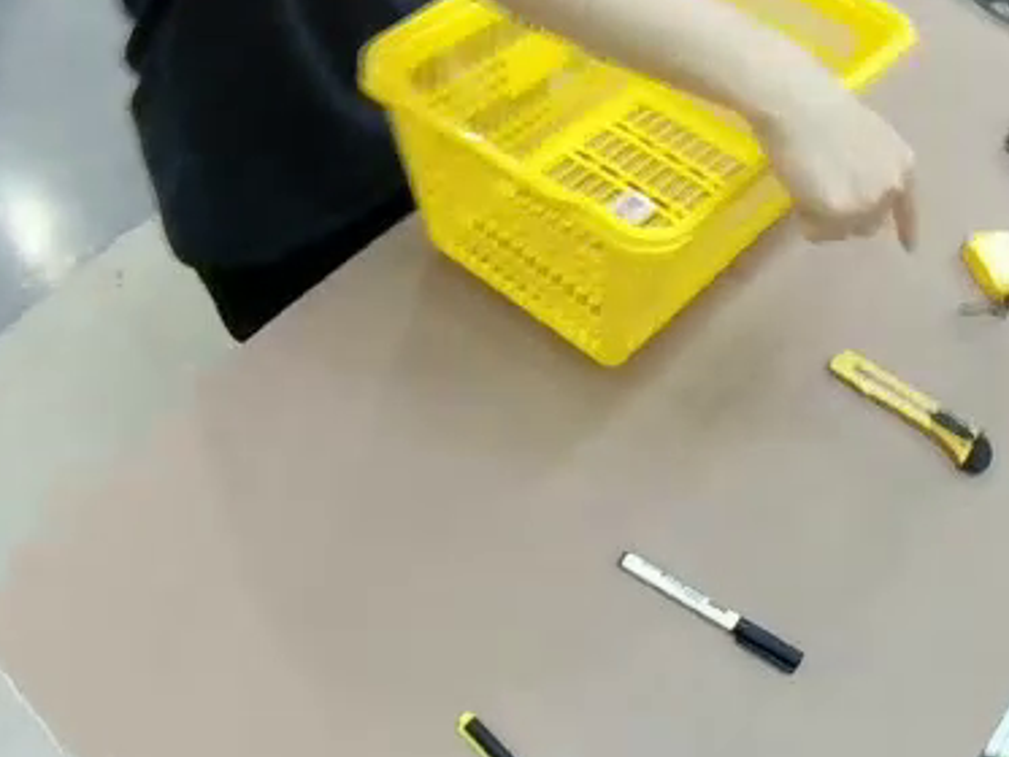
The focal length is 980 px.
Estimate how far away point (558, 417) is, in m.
0.695
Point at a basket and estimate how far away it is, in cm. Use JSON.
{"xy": [588, 160], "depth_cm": 80.6}
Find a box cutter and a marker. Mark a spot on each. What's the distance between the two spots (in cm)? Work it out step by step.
Box cutter: at (912, 412), depth ≈ 72.9 cm
Marker: at (710, 612), depth ≈ 63.8 cm
Gap across the image ≈ 21.8 cm
Depth gap = 72.9 - 63.8 = 9.1 cm
Distance = √(gap across the image² + depth gap²) = √(21.8² + 9.1²) = 23.6 cm
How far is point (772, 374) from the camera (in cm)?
73.3
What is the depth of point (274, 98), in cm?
69.2
